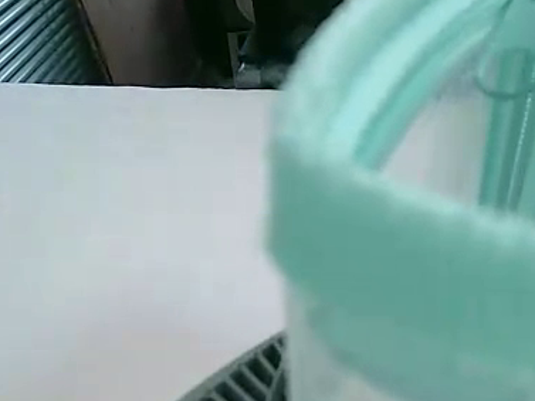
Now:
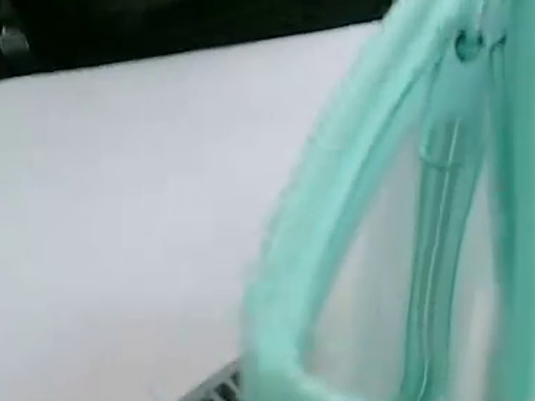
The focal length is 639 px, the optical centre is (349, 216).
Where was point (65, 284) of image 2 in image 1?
[273, 264]
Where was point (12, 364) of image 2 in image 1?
[215, 321]
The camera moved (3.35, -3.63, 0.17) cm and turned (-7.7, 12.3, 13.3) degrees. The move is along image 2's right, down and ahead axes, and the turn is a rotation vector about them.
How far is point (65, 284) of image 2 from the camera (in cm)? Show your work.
Match in image 1: (273, 264)
Lens distortion: small
With the camera's turn undone = (273, 264) rotated by (7.7, -12.3, -13.3) degrees = (133, 212)
Parallax in y = 212 − 284 = -72 px
Pixels from centre = 212 − 216 = -4 px
Depth = (focal length × move down − pixels from centre × move ahead) ÷ parallax = (639 × (-3.63) − (-4) × 0.17) ÷ (-72) = (-2319.57 − (-0.68)) ÷ (-72) = -2318.89 ÷ (-72) = 32.2 cm
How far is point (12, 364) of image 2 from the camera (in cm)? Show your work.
Match in image 1: (215, 321)
Lens distortion: small
With the camera's turn undone = (215, 321) rotated by (7.7, -12.3, -13.3) degrees = (87, 284)
Parallax in y = 284 − 364 = -80 px
Pixels from centre = 284 − 216 = 68 px
Depth = (focal length × move down − pixels from centre × move ahead) ÷ parallax = (639 × (-3.63) − 68 × 0.17) ÷ (-80) = (-2319.57 − 11.56) ÷ (-80) = -2331.13 ÷ (-80) = 29.1 cm
